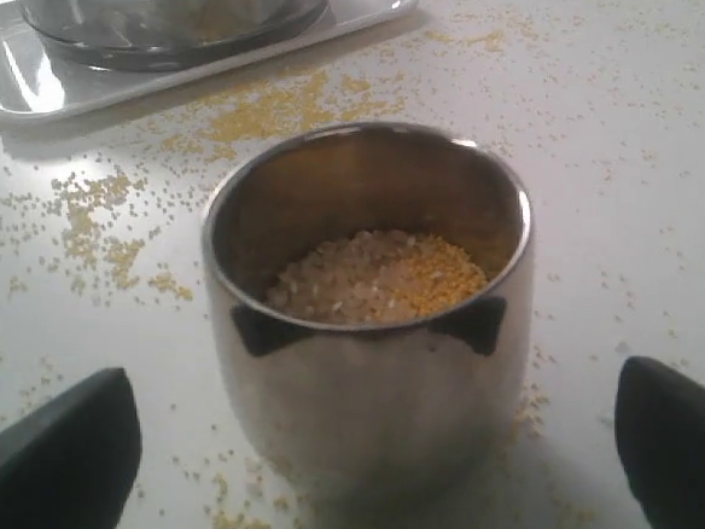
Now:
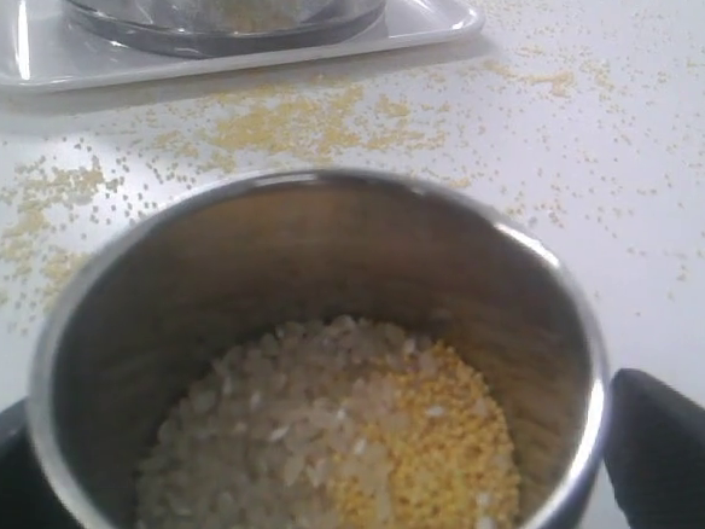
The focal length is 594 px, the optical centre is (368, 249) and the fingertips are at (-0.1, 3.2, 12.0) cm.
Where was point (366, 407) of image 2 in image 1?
[391, 281]
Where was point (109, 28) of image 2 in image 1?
[89, 55]
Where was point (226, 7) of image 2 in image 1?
[194, 22]
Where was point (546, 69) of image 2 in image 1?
[478, 30]
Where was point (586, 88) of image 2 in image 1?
[514, 41]
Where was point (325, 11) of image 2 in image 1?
[279, 11]
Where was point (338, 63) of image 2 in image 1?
[299, 54]
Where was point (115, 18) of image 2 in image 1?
[95, 46]
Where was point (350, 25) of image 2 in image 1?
[304, 20]
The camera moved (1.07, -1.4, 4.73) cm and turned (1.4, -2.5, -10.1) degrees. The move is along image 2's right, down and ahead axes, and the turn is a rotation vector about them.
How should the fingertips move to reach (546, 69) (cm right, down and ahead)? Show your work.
In image 1: (478, 30)
Lens distortion: small
Corrected for the turn = (478, 30) rotated by (-1.4, 2.5, 10.1) degrees = (540, 69)
Parallax in x = 540 - 546 = -6 px, too small to triangulate
Depth ≈ 32.5 cm
Right of the camera = (x - centre x) × depth / focal length = (546 - 368) × 32.5 / 594 = 9.7 cm
Down from the camera = (y - centre y) × depth / focal length = (69 - 249) × 32.5 / 594 = -9.8 cm
Offset = (right, down, depth) - fingertips = (9.7, -9.8, 32.5) - (-0.1, 3.2, 12.0) = (9.8, -13.0, 20.5) cm
Would closing now pinch that exact spot? no
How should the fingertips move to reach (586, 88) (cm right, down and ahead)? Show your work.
In image 1: (514, 41)
Lens distortion: small, but the shift is too small to rely on once the turn is undone
Depth ≈ 31.0 cm
Right of the camera = (x - centre x) × depth / focal length = (586 - 368) × 31.0 / 594 = 11.4 cm
Down from the camera = (y - centre y) × depth / focal length = (88 - 249) × 31.0 / 594 = -8.4 cm
Offset = (right, down, depth) - fingertips = (11.4, -8.4, 31.0) - (-0.1, 3.2, 12.0) = (11.5, -11.6, 19.0) cm
Would closing now pinch that exact spot? no
